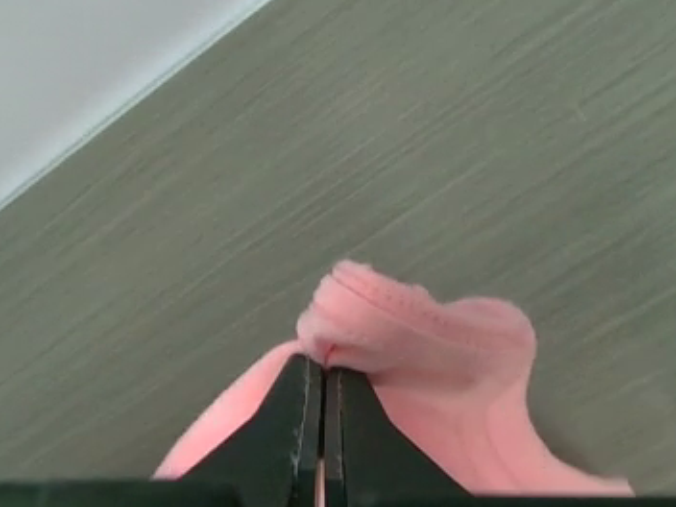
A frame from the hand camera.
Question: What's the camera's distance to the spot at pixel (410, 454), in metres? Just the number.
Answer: 0.092

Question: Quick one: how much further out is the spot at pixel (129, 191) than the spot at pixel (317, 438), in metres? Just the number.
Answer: 0.491

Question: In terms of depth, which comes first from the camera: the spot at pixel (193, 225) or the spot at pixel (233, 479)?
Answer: spot at pixel (233, 479)

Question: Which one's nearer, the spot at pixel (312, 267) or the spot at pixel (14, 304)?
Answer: spot at pixel (312, 267)

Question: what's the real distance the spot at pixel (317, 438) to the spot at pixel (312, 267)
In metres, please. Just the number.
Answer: 0.419

